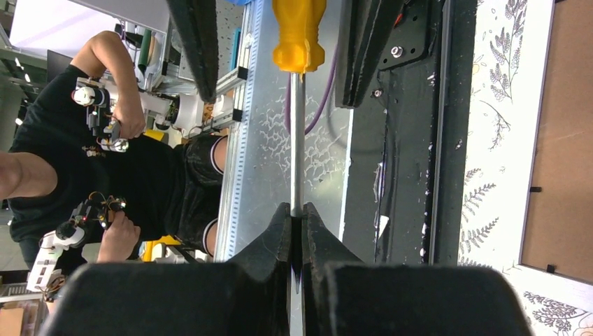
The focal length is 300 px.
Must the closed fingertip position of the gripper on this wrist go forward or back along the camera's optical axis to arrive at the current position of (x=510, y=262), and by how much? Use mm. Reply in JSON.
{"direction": "forward", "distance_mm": 87}

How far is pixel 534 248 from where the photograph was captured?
0.228 meters

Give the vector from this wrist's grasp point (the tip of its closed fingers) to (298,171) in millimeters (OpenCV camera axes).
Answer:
(1, -18, -27)

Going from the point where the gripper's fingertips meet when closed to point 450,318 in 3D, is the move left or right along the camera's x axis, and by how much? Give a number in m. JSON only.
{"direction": "right", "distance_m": 0.016}

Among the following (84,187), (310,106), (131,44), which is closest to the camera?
(310,106)

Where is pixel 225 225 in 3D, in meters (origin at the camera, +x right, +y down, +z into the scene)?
(-0.182, 0.132, 0.745)

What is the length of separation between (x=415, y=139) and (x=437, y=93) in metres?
0.055

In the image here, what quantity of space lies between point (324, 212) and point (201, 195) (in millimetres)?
769

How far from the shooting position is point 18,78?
9.640 ft

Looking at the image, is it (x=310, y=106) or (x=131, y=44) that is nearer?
(x=310, y=106)

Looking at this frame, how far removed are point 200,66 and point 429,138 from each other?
297 millimetres

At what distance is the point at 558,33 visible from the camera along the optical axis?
232 millimetres

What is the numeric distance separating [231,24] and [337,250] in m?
2.313

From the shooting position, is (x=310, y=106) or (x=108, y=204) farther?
(x=108, y=204)

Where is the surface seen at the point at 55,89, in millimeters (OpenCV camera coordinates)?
(-752, -251, 922)

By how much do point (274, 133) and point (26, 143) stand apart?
2.654 ft

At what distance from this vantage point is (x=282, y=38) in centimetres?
9.6

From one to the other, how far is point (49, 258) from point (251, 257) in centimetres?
87.6

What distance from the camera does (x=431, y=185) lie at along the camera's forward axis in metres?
0.326

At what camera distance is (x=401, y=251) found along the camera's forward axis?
34.2 centimetres

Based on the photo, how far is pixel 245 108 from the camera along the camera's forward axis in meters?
0.742

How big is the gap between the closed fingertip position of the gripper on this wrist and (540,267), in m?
0.203

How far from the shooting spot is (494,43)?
289 millimetres

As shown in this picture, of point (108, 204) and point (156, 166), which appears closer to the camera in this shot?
point (108, 204)

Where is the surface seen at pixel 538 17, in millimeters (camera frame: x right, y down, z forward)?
(194, -125, 242)

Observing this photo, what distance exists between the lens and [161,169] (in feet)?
3.720

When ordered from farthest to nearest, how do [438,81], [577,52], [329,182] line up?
[329,182]
[438,81]
[577,52]
